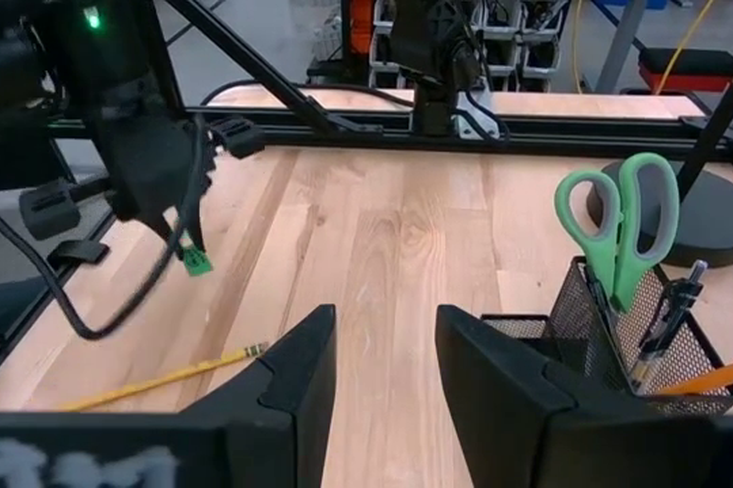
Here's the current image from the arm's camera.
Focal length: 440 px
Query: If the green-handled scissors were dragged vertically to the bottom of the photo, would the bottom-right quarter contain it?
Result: Yes
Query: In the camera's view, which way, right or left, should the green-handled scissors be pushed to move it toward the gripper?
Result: Left
